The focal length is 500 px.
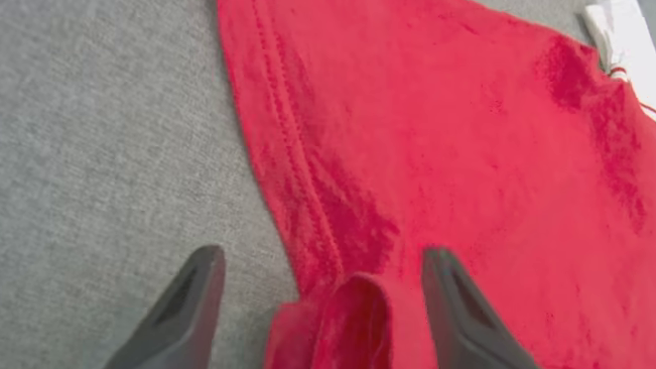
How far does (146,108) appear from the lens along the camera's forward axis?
143mm

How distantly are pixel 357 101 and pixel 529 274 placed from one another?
11.5 cm

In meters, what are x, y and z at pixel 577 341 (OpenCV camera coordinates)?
(0.120, 0.075, 0.231)

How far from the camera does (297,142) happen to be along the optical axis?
6.40 inches

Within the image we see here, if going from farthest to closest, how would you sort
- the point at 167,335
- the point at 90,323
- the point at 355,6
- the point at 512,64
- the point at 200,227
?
the point at 512,64 → the point at 355,6 → the point at 200,227 → the point at 90,323 → the point at 167,335

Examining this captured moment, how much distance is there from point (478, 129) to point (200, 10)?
0.131 m

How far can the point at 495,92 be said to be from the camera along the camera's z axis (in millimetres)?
239

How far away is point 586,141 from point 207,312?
0.839 feet

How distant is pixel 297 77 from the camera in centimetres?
17.0

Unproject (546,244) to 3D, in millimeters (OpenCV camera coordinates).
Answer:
(104, 28, 234)

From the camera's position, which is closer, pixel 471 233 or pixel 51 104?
pixel 51 104

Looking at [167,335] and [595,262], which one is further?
[595,262]

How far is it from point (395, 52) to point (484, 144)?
6.0 centimetres

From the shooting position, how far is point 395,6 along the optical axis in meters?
0.206

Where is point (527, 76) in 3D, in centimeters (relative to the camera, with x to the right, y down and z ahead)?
(10.0, -5.4, 25.6)

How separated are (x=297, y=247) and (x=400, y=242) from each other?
0.130ft

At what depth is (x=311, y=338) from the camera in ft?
0.462

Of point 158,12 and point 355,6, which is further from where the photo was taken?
point 355,6

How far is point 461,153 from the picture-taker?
21.7cm

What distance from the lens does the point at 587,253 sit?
25.3cm

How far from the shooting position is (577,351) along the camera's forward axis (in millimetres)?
230

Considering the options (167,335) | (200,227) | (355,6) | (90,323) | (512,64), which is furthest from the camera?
(512,64)

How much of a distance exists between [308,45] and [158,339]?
4.91 inches
